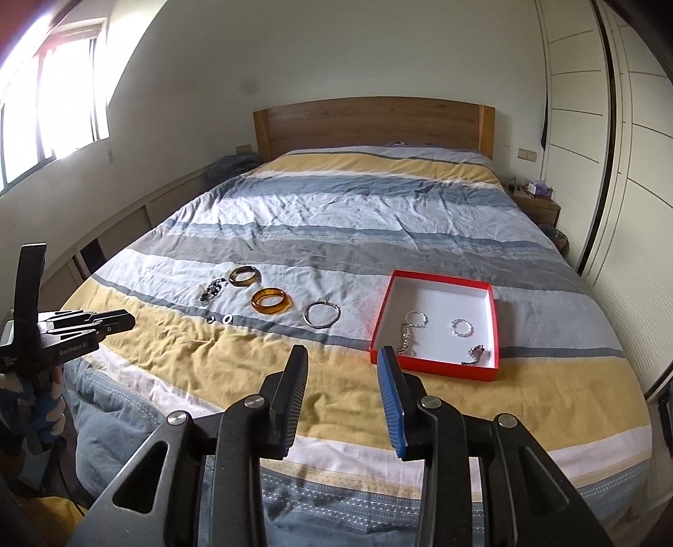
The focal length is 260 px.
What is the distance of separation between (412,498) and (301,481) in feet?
0.43

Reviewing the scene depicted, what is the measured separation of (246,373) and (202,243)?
59.6cm

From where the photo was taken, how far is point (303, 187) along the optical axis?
1.22m

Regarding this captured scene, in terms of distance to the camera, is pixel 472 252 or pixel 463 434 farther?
pixel 472 252

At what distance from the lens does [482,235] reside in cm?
73.1

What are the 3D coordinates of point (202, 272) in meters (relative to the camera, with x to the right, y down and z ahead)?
(-0.386, -0.038, 0.640)

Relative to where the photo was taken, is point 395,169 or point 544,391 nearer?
point 544,391

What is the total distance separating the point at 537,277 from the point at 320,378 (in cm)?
57.6

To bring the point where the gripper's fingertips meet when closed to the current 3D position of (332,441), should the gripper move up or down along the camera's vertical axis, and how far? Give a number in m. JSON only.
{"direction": "down", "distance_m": 0.168}

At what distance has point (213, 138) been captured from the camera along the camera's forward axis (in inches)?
72.79

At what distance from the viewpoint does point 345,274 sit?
0.59 meters

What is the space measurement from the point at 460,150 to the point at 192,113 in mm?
2077

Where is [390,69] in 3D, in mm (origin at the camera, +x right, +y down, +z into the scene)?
(347, -1558, 1347)

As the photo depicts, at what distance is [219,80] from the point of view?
1.54m

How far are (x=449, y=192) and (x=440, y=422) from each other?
1.22m

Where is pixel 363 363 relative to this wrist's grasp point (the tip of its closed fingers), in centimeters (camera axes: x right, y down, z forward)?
(3.2, 8.5, 27.0)

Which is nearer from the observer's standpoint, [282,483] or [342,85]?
[282,483]

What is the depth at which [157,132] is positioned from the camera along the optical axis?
125.4 centimetres

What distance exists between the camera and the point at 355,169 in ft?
4.56

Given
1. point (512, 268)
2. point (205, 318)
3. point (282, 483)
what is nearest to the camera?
point (282, 483)

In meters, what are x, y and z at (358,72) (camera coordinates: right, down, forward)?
(0.114, -1.561, 1.412)

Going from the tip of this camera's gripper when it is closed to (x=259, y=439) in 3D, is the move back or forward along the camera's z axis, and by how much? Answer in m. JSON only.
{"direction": "back", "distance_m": 0.070}

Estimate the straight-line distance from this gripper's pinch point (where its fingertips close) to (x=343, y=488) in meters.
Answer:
0.22

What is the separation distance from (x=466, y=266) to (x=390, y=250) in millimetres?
198

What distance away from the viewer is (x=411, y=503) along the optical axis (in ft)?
0.68

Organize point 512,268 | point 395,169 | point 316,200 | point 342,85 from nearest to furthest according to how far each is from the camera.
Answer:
point 512,268
point 316,200
point 395,169
point 342,85

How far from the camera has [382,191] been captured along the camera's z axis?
1088 millimetres
